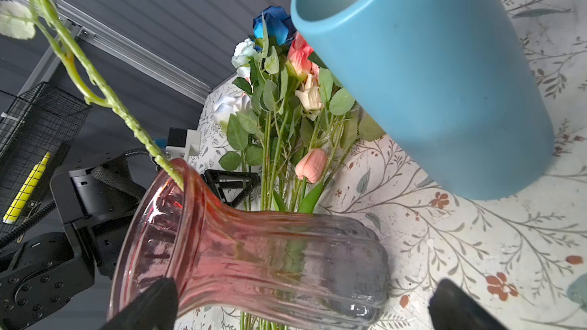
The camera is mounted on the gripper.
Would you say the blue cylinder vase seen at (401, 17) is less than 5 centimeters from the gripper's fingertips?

No.

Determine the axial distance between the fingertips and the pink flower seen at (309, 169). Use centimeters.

~22.7 centimeters.

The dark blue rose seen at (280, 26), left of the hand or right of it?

Left.

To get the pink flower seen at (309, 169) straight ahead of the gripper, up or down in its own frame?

Down.

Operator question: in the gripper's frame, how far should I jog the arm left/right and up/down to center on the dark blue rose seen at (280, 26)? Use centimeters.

4.1 centimeters left; 5.9 centimeters up.

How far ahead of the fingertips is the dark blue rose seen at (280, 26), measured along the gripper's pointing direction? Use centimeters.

~34.8 centimeters.

